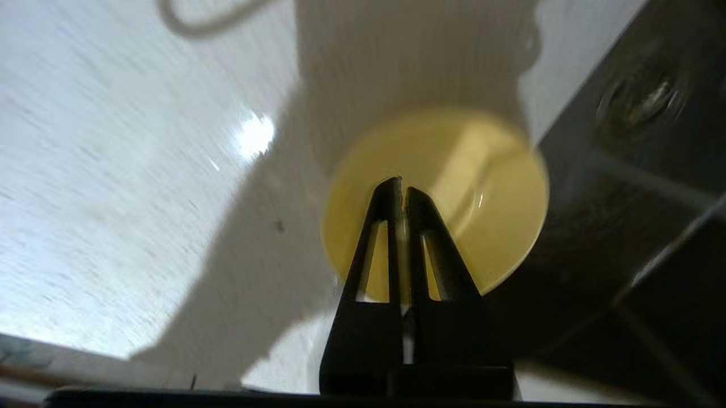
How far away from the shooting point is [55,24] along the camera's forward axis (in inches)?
7.38

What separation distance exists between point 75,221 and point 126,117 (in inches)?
3.21

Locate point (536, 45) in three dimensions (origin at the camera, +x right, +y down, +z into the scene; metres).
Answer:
(0.107, -0.102, 0.227)

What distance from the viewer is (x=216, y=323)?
0.289 m

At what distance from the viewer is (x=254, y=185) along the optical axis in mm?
243

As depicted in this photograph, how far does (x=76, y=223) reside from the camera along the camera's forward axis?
0.775ft

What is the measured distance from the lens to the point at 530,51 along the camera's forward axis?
228 mm

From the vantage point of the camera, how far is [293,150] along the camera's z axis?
236 mm

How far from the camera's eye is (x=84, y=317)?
0.267 meters

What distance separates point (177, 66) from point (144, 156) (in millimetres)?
60

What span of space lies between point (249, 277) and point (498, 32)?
236mm

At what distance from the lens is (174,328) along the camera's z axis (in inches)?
11.24

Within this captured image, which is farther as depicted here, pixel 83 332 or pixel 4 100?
pixel 83 332

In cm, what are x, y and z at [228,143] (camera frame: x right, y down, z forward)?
(-8.4, -4.1, 22.9)

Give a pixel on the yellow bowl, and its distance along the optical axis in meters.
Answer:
(499, 187), 0.237 meters

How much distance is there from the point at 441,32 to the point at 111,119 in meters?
0.199

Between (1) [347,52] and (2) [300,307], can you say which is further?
(2) [300,307]
